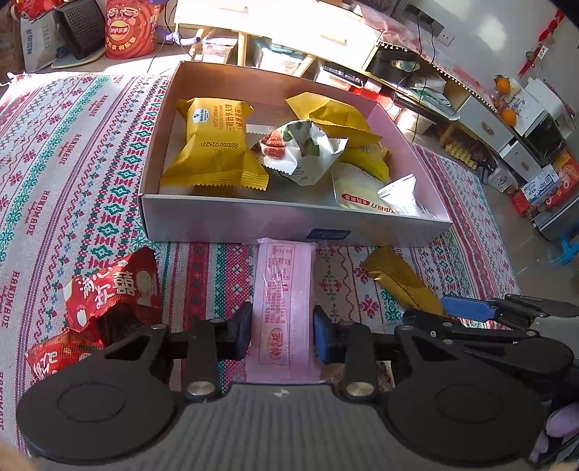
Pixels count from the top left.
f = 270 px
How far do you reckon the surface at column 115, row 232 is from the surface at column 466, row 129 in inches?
60.9 inches.
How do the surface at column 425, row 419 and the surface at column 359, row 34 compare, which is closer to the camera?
The surface at column 425, row 419.
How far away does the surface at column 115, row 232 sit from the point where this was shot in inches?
6.4 inches.
